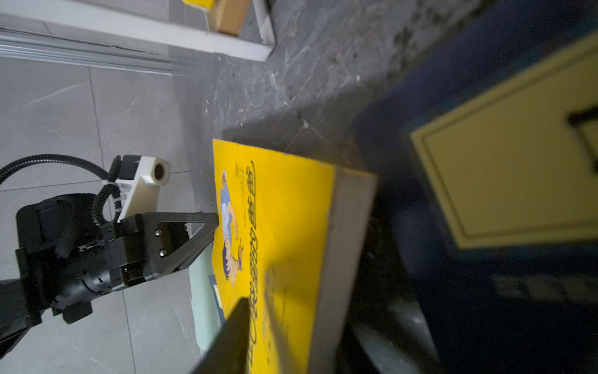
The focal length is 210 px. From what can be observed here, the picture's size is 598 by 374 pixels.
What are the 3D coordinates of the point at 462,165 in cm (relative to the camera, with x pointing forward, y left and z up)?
(5.0, -4.2, 0.5)

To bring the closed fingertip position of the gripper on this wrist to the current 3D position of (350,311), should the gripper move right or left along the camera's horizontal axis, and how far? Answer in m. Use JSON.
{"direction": "right", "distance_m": 0.034}

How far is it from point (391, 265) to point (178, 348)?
2.096ft

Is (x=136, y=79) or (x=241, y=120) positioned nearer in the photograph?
(x=241, y=120)

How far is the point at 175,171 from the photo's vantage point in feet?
1.88

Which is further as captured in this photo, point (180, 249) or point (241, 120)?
point (180, 249)

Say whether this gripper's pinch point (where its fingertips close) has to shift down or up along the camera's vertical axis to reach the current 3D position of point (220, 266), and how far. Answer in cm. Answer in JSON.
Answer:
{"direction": "down", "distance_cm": 2.7}

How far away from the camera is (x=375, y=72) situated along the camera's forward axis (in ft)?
0.25

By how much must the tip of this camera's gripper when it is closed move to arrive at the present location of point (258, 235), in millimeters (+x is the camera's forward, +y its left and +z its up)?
(10, 13, 28)

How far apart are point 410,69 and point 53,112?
701mm

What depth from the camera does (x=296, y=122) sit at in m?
0.12

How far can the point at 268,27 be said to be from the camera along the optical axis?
0.12 meters

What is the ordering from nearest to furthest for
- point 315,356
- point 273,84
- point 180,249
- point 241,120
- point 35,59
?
point 315,356 → point 273,84 → point 241,120 → point 180,249 → point 35,59

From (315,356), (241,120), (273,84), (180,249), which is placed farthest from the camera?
(180,249)

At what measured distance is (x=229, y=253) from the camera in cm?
18.5

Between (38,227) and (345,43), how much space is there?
34.9 cm

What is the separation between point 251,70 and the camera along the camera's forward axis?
0.517 ft

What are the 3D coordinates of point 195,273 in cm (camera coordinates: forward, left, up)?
(33.5, 14.3, -12.9)

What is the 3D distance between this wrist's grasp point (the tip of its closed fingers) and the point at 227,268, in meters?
0.11

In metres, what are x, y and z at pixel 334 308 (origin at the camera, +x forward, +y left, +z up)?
(0.060, -0.014, -0.032)

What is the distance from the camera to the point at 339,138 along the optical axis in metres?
0.09

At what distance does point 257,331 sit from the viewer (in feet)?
0.23

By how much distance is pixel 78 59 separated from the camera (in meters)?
0.49

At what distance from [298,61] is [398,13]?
2.11 inches

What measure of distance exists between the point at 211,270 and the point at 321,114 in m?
0.29

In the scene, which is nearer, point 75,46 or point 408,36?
point 408,36

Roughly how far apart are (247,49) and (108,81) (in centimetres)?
61.5
